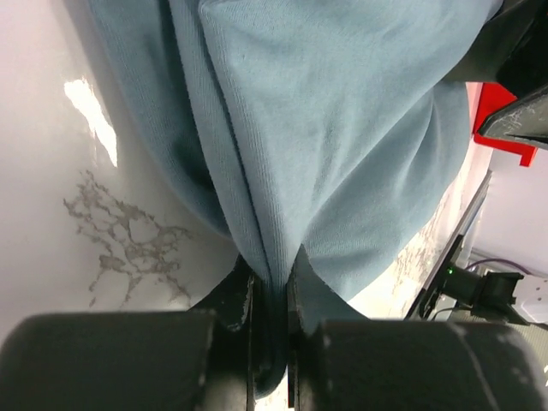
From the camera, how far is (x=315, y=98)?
0.128m

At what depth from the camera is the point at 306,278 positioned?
0.100 metres

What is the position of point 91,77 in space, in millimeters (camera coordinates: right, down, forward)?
(-48, -33, 85)

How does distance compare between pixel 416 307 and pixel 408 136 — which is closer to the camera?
pixel 408 136

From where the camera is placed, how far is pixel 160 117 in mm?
98

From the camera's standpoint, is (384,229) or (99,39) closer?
(99,39)

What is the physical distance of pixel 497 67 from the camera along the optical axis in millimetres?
241

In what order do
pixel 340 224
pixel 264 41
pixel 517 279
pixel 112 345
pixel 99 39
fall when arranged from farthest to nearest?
pixel 517 279
pixel 340 224
pixel 264 41
pixel 99 39
pixel 112 345

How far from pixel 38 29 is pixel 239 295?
0.077 m

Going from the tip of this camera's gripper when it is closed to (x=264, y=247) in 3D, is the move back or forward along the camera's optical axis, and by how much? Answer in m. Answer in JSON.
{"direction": "back", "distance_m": 0.041}

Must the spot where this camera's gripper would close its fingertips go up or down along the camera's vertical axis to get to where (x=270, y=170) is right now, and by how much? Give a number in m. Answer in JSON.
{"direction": "up", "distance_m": 0.030}

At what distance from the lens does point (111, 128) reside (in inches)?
3.68

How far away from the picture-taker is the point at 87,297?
0.105m

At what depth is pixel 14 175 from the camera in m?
0.080

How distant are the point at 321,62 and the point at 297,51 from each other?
0.54 inches

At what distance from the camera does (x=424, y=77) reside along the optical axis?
6.74 inches

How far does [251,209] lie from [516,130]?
17.3cm

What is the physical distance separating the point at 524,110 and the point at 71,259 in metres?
0.220

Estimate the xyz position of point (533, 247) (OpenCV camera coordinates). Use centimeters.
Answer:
(61.8, 9.7, 80.7)

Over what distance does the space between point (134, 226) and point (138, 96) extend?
0.042 metres

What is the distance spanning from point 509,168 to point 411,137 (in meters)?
0.720

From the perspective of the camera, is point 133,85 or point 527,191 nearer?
point 133,85

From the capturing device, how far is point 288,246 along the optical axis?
0.361ft

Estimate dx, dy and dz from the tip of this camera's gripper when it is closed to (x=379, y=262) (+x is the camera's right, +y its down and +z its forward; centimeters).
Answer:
(6.1, 1.4, 4.8)

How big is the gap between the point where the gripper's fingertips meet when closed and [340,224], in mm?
40

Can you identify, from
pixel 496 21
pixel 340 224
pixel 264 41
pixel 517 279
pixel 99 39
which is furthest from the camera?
pixel 517 279

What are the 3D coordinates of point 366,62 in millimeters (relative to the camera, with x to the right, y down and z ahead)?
(37, -62, 143)
